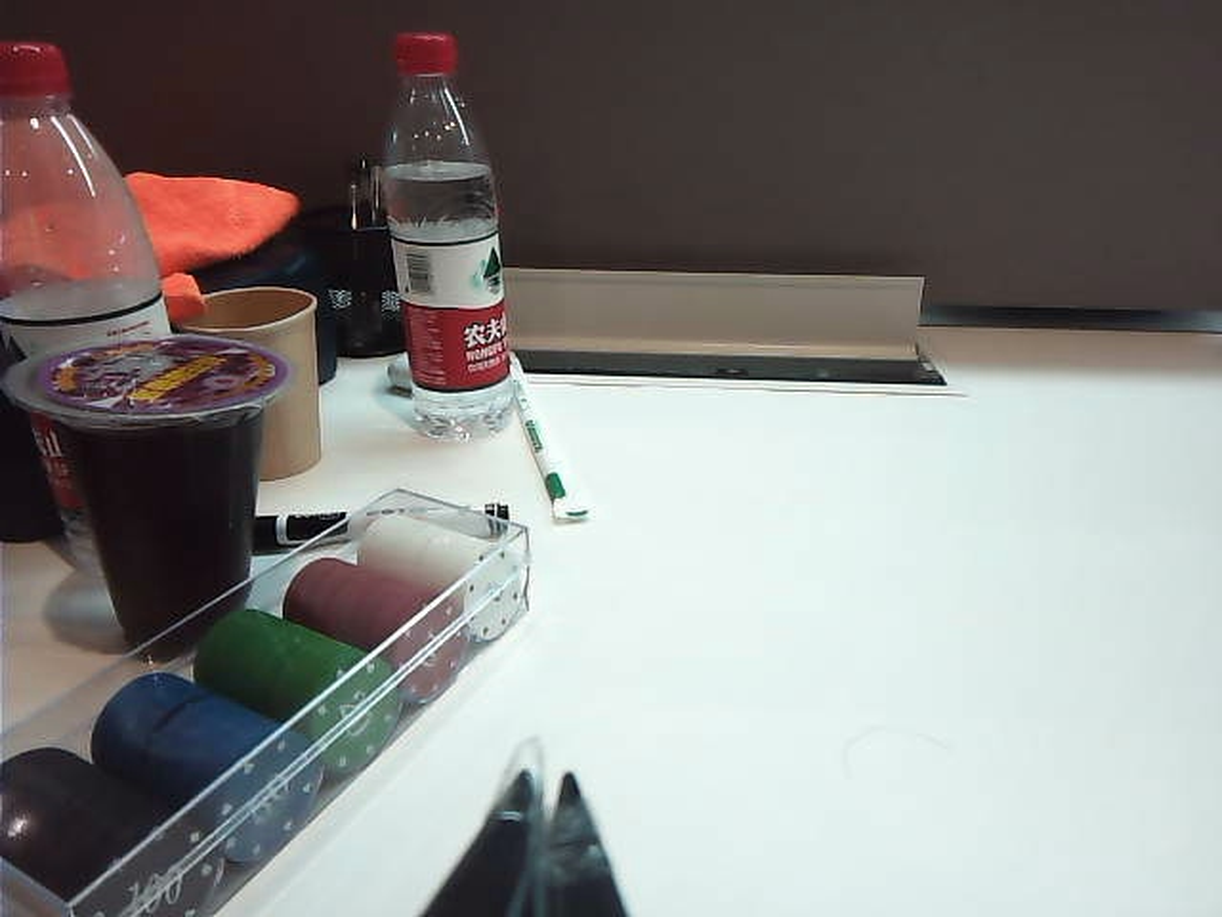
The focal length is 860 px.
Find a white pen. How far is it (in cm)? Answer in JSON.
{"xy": [543, 449], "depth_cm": 52.7}
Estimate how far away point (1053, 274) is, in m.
0.721
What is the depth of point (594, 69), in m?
0.664
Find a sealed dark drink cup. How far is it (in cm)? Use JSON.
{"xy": [165, 478], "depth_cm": 31.8}
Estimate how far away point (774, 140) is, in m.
0.681
